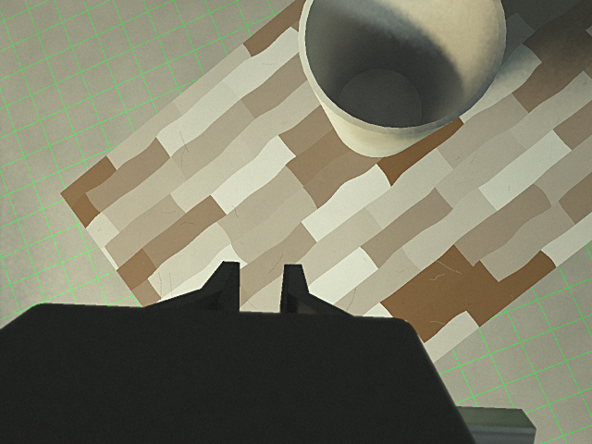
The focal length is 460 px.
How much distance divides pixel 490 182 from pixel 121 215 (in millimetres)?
248

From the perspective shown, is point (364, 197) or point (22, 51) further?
point (22, 51)

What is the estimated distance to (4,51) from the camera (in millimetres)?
332

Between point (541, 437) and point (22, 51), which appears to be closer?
point (541, 437)

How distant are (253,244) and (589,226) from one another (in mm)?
213

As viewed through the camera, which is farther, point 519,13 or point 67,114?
point 67,114

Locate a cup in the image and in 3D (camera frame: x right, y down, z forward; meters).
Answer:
(399, 65), at (0.066, -0.100, 0.290)

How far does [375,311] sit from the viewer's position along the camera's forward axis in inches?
11.59

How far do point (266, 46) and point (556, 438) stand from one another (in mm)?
312

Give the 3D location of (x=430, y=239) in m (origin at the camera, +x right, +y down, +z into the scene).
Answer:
(0.087, 0.011, 0.294)

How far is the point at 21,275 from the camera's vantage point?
31.9 centimetres

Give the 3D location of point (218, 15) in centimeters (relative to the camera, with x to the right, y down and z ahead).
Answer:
(-5.4, -14.4, 31.8)

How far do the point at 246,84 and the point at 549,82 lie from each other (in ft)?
0.651

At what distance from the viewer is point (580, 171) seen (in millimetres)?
288

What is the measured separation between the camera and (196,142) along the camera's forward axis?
313mm

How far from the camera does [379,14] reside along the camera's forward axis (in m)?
0.245

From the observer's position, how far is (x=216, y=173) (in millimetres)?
310

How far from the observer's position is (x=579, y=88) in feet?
0.957
